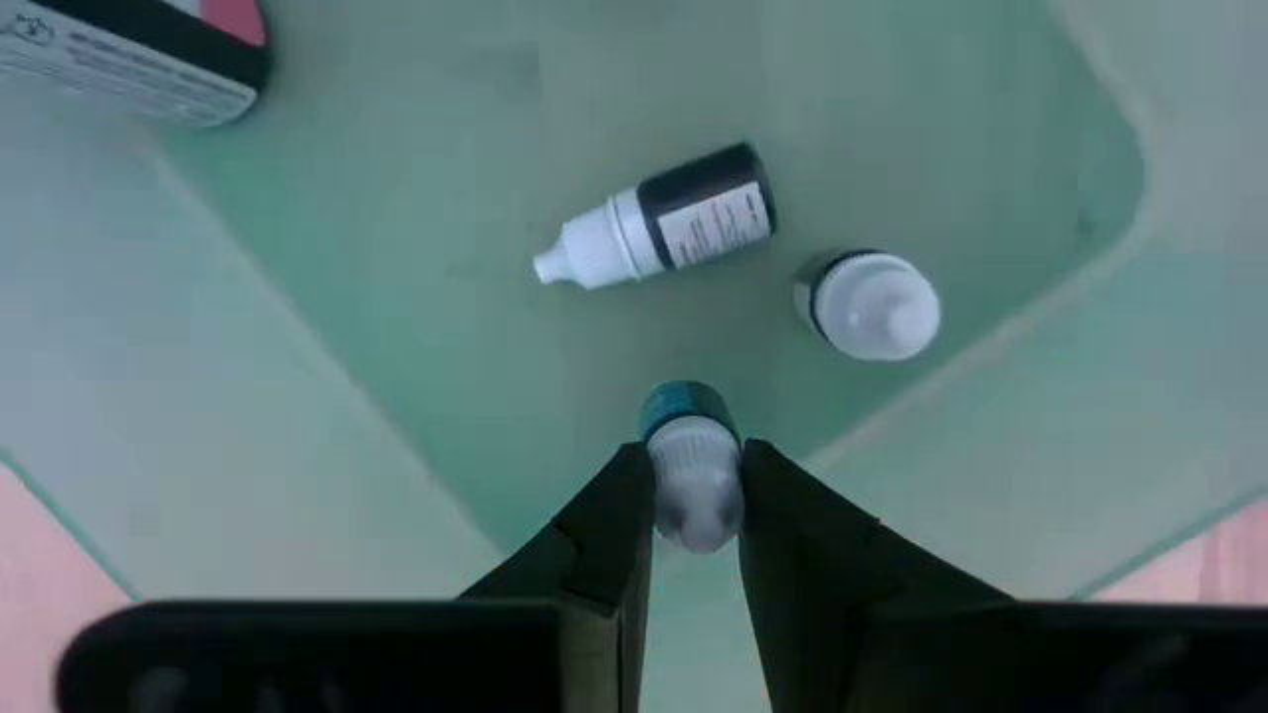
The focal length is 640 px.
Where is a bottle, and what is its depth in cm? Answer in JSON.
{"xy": [694, 214], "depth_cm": 12.5}
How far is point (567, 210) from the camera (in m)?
0.14
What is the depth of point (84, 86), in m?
0.12
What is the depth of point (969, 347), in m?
0.14
